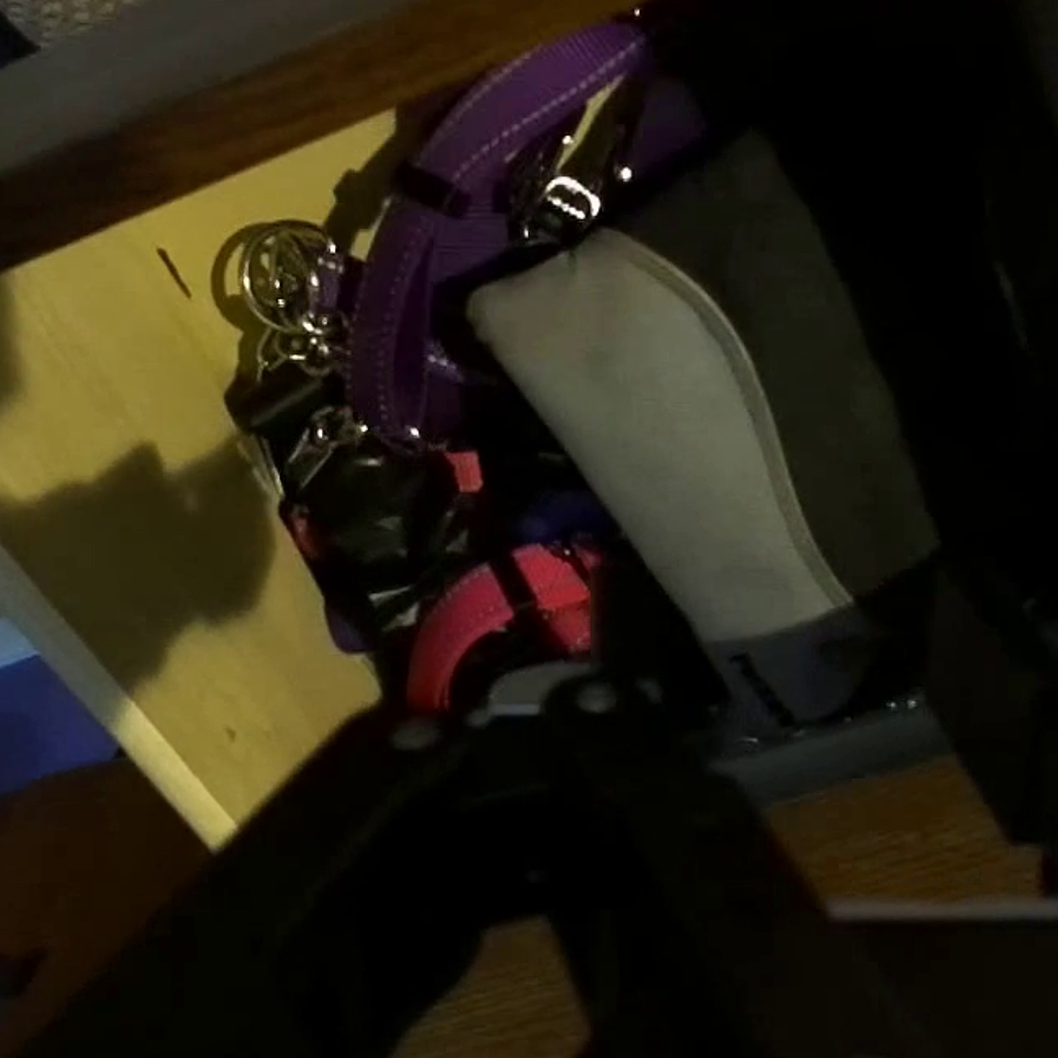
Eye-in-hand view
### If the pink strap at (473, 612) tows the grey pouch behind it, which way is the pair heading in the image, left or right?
Left.

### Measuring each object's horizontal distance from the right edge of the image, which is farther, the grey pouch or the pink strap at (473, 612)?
The pink strap.

